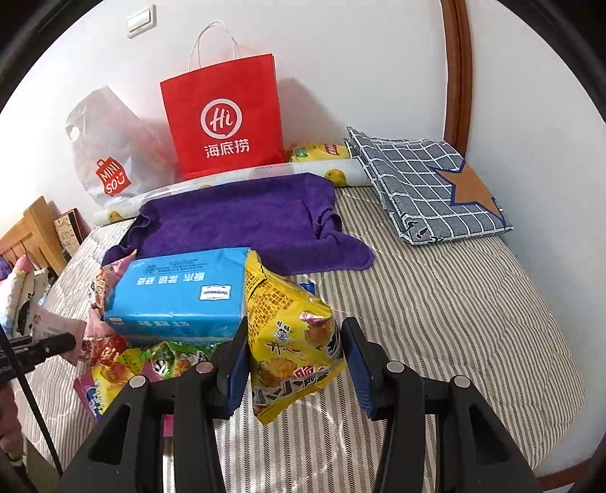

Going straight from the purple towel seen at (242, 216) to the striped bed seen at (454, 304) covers 33 centimeters.
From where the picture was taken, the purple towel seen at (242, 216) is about 37 centimeters away.
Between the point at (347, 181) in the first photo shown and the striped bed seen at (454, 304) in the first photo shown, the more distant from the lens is the point at (347, 181) in the first photo shown.
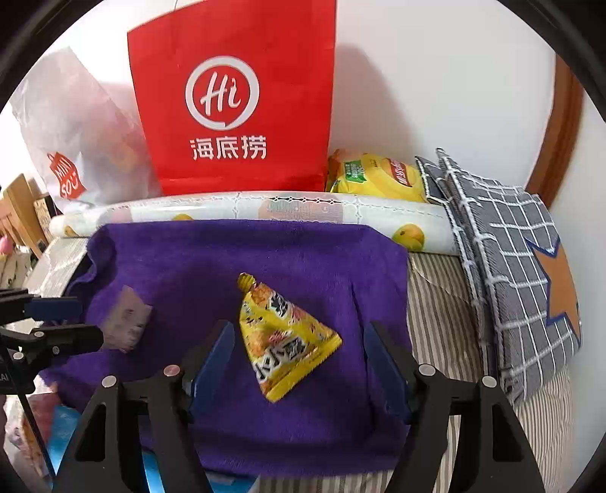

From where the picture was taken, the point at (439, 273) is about 23 centimeters away.
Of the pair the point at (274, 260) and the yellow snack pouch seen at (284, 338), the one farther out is the point at (274, 260).
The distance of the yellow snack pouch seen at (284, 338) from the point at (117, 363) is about 16 centimeters.
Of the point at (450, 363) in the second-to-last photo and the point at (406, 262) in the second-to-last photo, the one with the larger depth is the point at (406, 262) in the second-to-last photo.
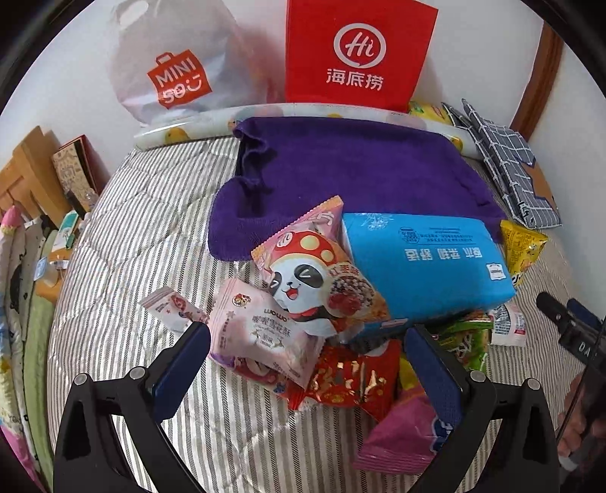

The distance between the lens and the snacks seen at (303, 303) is 12 centimeters.
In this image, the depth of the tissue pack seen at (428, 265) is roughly 14 centimeters.
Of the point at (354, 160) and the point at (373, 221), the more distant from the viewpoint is the point at (354, 160).
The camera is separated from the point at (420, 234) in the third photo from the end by 28 centimeters.
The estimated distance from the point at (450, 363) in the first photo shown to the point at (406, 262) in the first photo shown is 14 centimeters.
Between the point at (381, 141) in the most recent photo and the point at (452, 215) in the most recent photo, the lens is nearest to the point at (452, 215) in the most recent photo.
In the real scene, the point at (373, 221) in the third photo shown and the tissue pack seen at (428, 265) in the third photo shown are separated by 5 centimeters, point to point.
